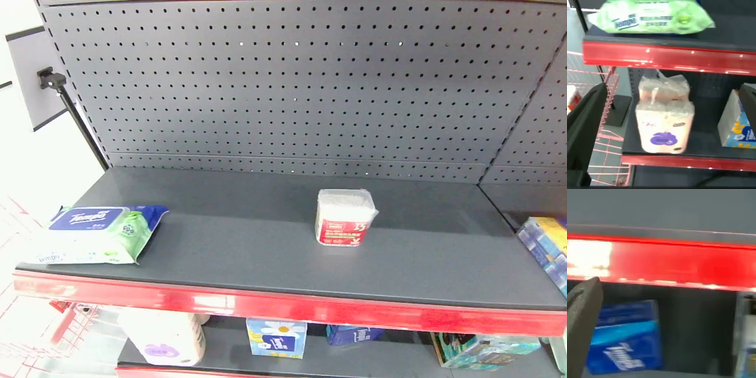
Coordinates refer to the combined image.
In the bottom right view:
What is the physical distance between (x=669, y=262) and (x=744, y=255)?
0.063m

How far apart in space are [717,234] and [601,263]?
10.1cm

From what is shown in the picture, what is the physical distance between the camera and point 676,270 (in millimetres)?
269

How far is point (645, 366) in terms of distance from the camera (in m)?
0.628

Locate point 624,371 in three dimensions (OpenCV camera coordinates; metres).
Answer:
(-0.070, 0.176, 0.635)

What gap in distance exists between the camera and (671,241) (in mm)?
267

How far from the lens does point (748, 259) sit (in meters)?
0.254

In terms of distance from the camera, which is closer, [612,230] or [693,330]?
[612,230]

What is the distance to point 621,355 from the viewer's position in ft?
1.948

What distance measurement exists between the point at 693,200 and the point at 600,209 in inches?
3.33

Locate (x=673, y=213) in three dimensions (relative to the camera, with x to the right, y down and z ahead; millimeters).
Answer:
(11, -61, 283)

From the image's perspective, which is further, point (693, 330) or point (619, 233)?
point (693, 330)

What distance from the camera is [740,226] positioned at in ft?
0.858

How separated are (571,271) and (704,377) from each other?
1.363 feet

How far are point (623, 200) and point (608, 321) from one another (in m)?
0.281

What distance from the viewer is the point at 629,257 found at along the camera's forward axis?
0.271 m

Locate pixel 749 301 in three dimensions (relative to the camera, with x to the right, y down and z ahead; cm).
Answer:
(13.8, 2.8, 47.8)

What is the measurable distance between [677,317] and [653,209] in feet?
1.456

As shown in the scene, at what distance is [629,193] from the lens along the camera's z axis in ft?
1.024

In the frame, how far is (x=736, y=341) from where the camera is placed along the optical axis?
562mm
